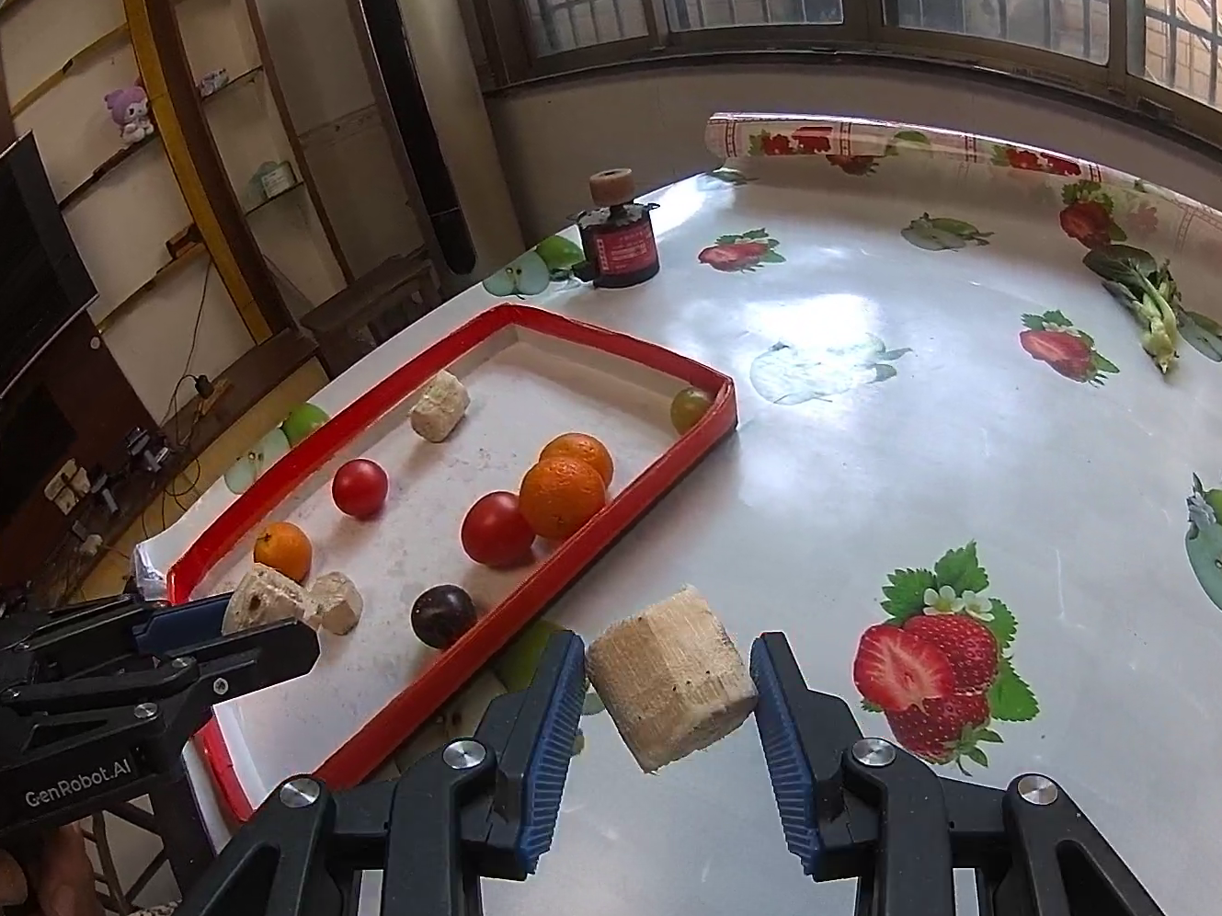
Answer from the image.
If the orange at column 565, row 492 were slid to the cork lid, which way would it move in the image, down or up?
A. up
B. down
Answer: A.
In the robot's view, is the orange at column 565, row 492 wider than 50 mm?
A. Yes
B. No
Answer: B.
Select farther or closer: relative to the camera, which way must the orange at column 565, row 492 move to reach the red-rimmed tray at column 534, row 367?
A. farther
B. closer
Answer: A.
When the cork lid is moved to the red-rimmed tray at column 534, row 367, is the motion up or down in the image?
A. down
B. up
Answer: A.
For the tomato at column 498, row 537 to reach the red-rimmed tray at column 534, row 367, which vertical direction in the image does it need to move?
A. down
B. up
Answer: B.
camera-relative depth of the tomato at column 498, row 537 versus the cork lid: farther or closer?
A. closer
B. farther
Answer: A.
